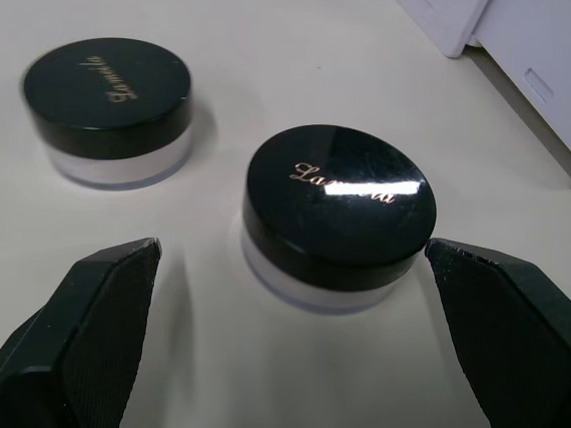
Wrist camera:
Measure the width of the compact seen at (340, 208) from the image. Give it in centimeters. approximately 4.7cm
